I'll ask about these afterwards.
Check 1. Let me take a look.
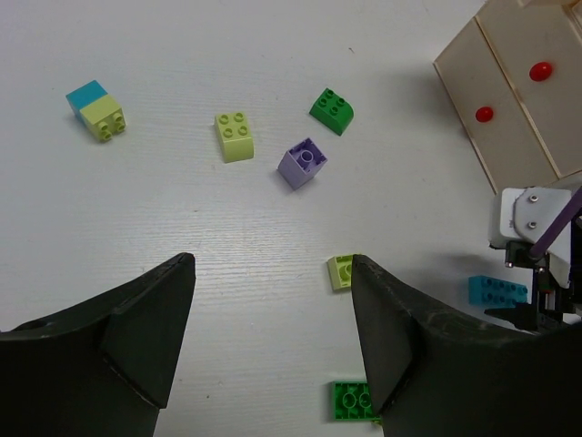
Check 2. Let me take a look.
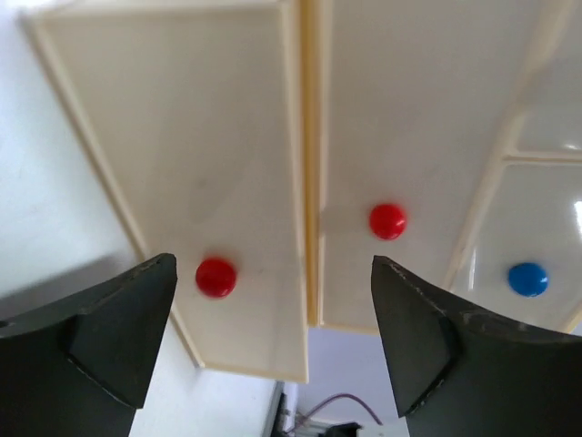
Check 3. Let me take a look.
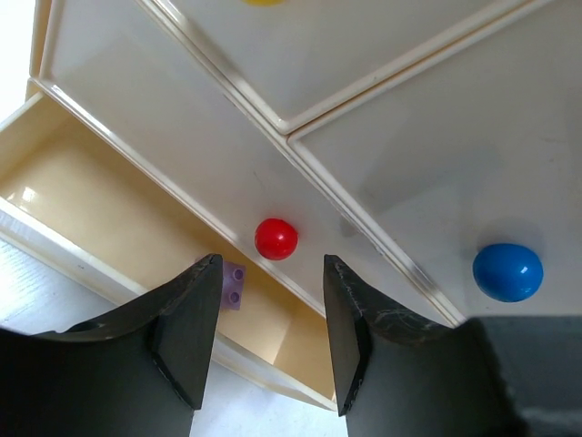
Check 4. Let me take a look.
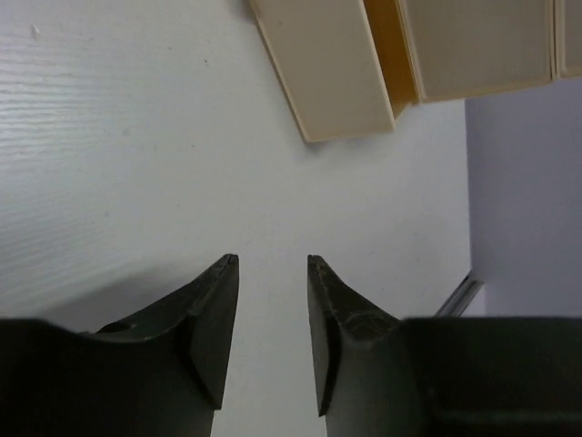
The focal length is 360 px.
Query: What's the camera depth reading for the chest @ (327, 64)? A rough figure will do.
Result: 24 cm.
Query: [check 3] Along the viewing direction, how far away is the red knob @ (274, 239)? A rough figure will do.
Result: 15 cm.
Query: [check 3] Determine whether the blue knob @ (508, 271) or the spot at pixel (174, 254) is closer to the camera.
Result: The blue knob @ (508, 271).
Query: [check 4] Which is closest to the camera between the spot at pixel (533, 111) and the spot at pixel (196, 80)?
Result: The spot at pixel (196, 80).
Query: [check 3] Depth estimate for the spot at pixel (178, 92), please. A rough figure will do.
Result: 12 cm.
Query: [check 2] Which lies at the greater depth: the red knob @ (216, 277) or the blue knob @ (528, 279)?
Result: The blue knob.
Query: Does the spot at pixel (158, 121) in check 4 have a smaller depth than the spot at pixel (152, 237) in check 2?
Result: No.
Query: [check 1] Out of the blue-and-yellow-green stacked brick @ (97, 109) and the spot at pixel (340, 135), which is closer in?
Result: The blue-and-yellow-green stacked brick @ (97, 109).
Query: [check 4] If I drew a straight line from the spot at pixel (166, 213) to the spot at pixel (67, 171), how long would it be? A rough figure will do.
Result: 5 cm.
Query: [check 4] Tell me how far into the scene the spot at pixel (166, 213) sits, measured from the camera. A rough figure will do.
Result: 21 cm.
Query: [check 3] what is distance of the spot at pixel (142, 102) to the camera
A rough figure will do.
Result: 13 cm.
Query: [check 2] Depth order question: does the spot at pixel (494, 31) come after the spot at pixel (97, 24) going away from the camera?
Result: Yes.
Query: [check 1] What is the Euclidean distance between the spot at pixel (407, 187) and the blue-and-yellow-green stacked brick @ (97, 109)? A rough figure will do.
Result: 35 cm.
